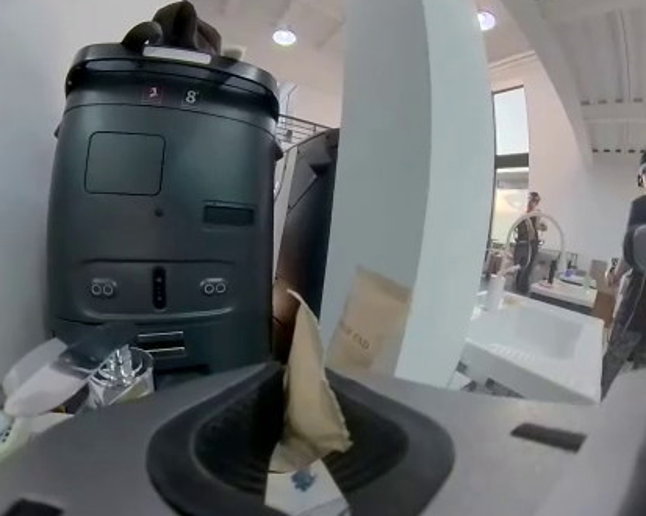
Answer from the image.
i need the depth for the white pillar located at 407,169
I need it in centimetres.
32.1
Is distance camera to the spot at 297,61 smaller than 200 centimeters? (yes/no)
No.
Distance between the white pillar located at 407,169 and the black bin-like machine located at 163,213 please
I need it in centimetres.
43.9
